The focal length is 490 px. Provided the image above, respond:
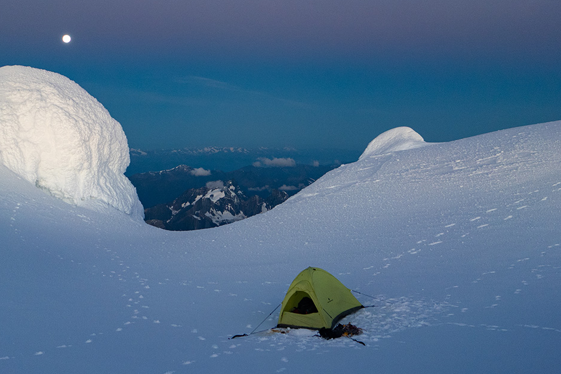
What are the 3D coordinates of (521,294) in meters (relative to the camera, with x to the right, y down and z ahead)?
(6.83, 3.08, 14.64)

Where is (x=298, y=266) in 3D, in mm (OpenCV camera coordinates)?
(637, 3393, 21137)

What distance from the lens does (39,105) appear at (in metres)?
31.8

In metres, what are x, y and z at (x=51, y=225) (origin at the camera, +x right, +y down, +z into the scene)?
(-12.31, 2.03, 25.25)

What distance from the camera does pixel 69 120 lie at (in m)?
32.4

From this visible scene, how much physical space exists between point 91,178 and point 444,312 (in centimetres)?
2674

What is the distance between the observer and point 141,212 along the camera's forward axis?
38474 mm

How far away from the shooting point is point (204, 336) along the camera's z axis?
1352cm

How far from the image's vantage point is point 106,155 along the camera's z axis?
35.6 meters

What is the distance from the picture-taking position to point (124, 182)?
37.8 metres

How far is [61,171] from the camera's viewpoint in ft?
105

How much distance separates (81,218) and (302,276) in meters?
19.1

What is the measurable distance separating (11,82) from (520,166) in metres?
32.5

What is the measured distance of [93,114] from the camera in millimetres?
34829

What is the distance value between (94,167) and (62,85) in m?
6.57

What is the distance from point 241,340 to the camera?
13.1 meters

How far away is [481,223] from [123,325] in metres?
15.7
